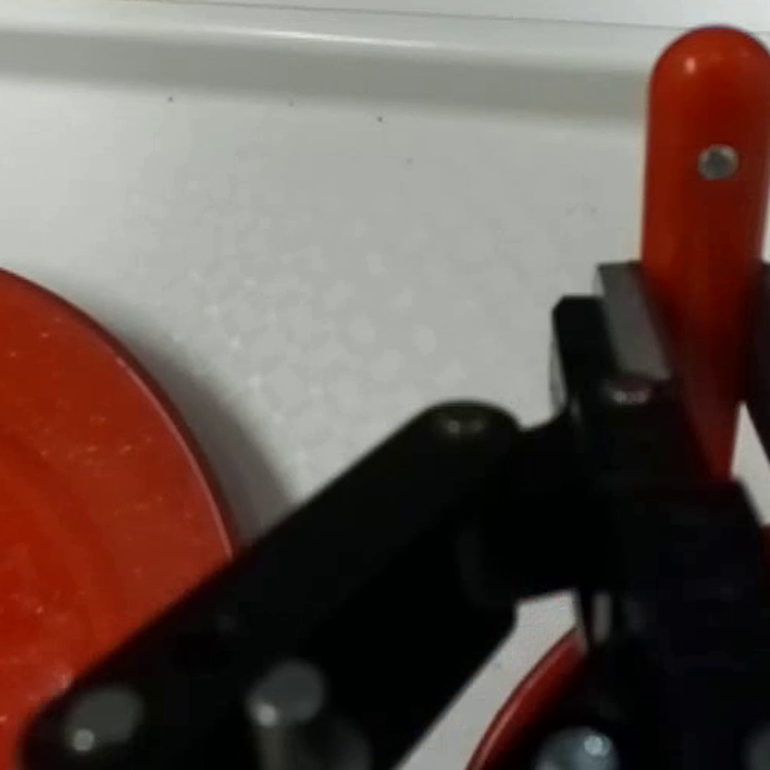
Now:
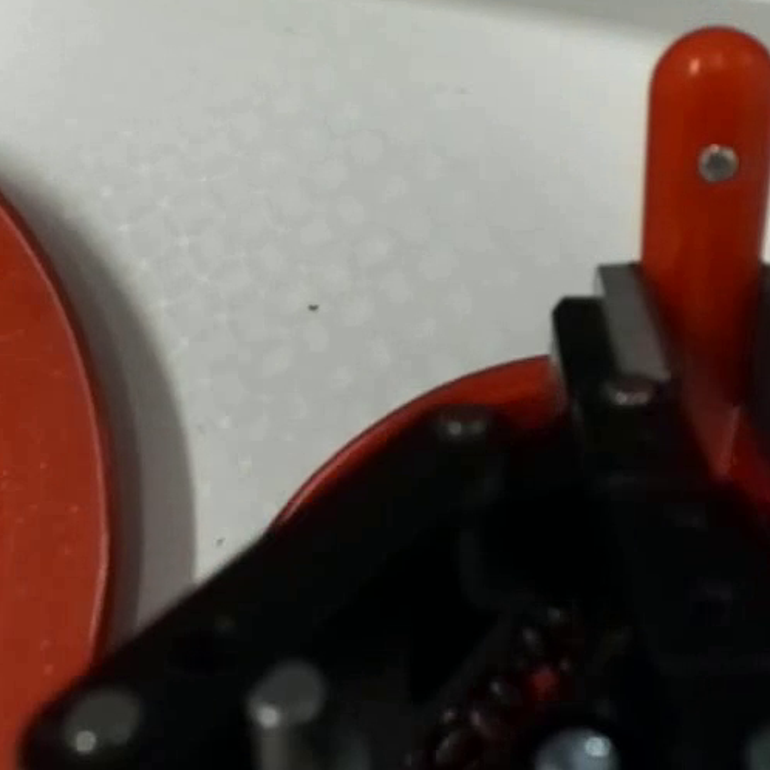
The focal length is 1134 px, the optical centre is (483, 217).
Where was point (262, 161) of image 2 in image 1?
[391, 300]
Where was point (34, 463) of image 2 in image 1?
hidden
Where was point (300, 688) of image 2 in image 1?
on the gripper
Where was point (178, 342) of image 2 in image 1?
hidden
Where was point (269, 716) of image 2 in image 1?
on the gripper
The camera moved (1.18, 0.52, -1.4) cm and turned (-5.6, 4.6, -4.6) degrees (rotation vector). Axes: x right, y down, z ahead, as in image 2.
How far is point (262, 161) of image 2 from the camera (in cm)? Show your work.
Same point in image 1: (391, 300)
Lens distortion: small
Without the rotation = (391, 300) rotated by (5.6, -4.6, 4.6) degrees = (297, 178)
Parallax in x = 297 - 262 = 35 px
Pixels from centre = 297 - 483 = -186 px
Depth = (focal length * move right - pixels from centre * move ahead) / parallax = (1134 * 1.18 - (-186) * (-1.4)) / 35 = (1338.12 - 260.4) / 35 = 1077.72 / 35 = 30.8 cm
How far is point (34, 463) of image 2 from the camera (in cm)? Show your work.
Same point in image 1: hidden, so can't triangulate
Depth by eye: about 26.5 cm
